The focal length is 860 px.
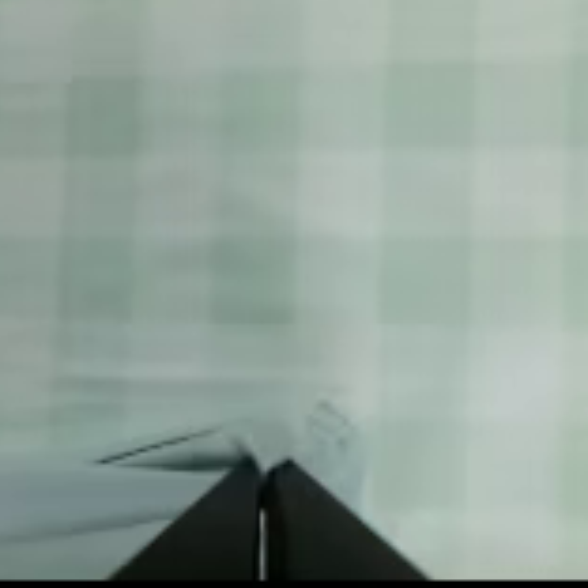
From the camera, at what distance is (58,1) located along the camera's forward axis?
0.419 metres

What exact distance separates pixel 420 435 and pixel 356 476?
34 millimetres

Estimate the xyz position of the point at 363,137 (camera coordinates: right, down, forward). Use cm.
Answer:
(3.1, -7.0, 39.1)

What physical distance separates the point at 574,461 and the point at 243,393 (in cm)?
14.5

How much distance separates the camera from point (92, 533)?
0.398 meters

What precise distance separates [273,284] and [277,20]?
0.122 meters

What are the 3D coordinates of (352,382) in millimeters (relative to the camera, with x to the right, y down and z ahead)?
(26, 39, 384)

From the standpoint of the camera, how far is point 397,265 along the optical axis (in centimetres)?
38.5

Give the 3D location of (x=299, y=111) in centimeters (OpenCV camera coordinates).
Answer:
(0.2, -8.3, 39.6)

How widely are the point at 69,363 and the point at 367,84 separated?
189 mm

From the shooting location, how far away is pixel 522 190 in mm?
379

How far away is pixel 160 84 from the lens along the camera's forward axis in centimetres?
40.7

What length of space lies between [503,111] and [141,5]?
0.578 feet

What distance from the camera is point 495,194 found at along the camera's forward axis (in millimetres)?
381

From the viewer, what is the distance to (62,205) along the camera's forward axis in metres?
0.410

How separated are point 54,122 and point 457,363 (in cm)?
22.0

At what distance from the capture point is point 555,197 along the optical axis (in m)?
0.377

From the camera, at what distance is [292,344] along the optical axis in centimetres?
39.0
